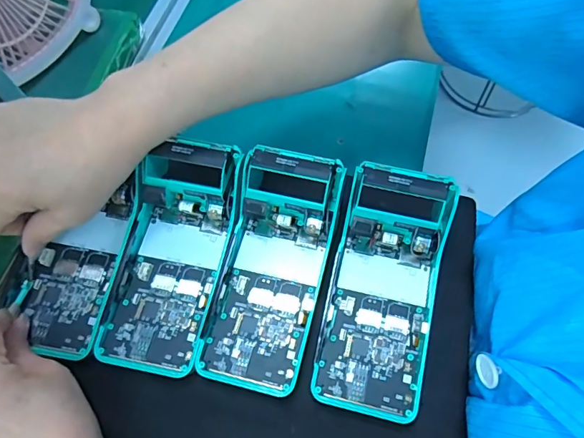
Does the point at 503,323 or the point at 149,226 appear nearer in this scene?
the point at 503,323

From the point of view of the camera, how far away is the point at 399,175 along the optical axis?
31.1cm

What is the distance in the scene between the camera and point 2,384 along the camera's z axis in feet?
0.814

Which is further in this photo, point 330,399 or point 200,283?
point 200,283

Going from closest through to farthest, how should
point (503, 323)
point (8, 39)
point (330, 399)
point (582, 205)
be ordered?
point (582, 205)
point (503, 323)
point (330, 399)
point (8, 39)

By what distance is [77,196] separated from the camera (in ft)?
0.915

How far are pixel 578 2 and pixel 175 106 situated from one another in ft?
0.770

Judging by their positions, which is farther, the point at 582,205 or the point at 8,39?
the point at 8,39

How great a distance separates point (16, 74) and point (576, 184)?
47.6 centimetres

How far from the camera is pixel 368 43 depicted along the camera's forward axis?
29.6cm

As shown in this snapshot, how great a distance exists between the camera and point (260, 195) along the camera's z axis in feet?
1.078

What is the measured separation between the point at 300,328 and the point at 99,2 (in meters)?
1.080

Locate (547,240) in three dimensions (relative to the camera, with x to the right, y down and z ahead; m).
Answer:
(0.144, 0.012, 0.240)

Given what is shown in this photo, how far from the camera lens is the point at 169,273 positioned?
345mm

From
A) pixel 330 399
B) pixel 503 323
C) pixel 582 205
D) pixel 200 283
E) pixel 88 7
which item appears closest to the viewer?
pixel 582 205

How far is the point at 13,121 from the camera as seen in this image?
0.909 ft

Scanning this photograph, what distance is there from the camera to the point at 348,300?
1.070 ft

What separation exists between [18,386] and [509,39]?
34.6 centimetres

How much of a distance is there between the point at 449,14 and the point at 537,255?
0.510ft

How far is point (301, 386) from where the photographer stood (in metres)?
0.304

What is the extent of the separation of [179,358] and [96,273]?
98 mm

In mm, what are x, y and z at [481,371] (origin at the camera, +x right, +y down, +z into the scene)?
(117, 94, 265)

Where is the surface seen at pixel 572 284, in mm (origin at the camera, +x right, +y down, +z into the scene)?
(147, 34, 223)
